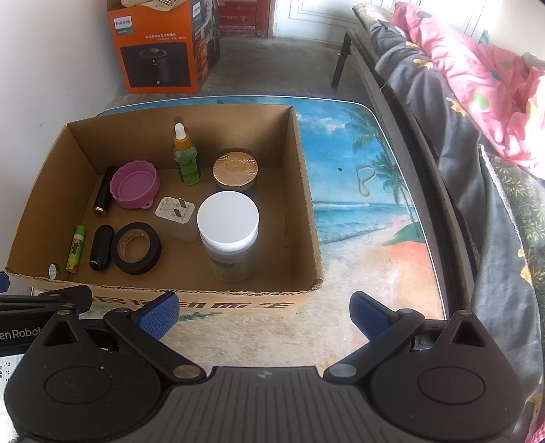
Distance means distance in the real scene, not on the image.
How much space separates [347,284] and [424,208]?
1.257 feet

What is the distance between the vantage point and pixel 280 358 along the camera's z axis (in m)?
0.249

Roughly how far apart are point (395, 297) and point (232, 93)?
1184 mm

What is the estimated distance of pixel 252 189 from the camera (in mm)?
326

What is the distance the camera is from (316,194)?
356 mm

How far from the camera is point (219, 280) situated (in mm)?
285

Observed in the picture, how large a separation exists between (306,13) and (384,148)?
1563 millimetres

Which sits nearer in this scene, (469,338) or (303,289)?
(469,338)

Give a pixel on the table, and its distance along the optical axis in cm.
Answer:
[367, 215], 34.8 cm

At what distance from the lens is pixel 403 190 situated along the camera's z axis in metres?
0.379

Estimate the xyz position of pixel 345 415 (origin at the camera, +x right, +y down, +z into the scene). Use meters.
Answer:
(0.015, 0.038, 0.041)

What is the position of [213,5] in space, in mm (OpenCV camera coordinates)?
(-282, -1074, 975)

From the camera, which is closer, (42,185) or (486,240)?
(42,185)

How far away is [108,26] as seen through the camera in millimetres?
830

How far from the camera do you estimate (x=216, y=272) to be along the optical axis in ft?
0.891

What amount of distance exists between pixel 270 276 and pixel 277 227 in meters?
0.063

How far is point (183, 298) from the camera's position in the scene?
0.192m

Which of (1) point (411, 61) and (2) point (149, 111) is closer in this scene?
(2) point (149, 111)
